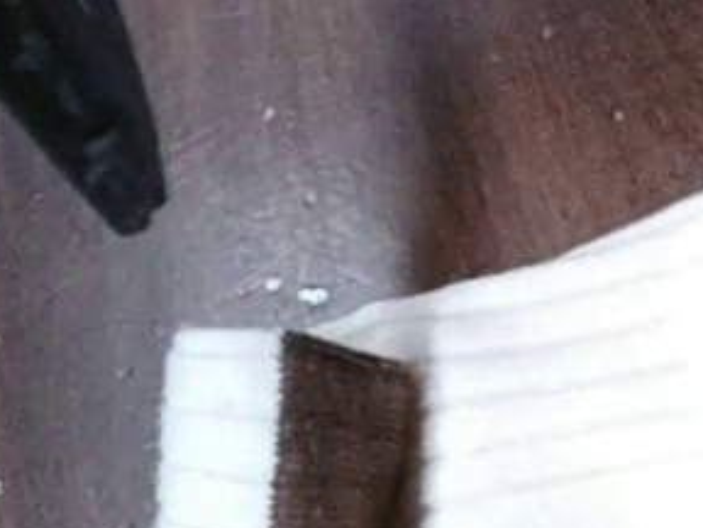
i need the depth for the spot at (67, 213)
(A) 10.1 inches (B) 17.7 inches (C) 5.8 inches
C
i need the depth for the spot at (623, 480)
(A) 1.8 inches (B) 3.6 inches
B
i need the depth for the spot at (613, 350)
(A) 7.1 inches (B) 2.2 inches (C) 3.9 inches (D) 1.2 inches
C
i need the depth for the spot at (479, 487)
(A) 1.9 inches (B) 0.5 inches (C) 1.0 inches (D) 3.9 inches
D
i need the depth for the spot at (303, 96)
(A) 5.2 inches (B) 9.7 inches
A
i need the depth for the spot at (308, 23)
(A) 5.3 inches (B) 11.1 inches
A
